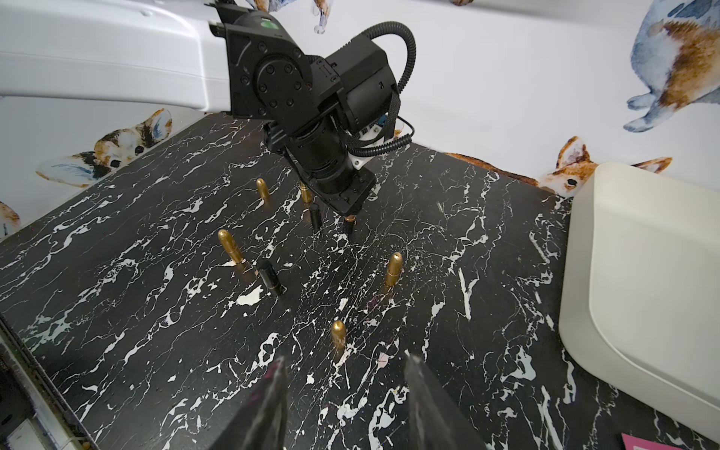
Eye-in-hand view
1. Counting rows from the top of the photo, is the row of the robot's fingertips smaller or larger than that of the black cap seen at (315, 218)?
larger
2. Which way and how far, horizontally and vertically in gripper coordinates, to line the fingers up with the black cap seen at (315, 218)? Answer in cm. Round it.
left: 7 cm and down: 10 cm
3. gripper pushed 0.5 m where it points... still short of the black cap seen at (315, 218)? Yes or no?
no
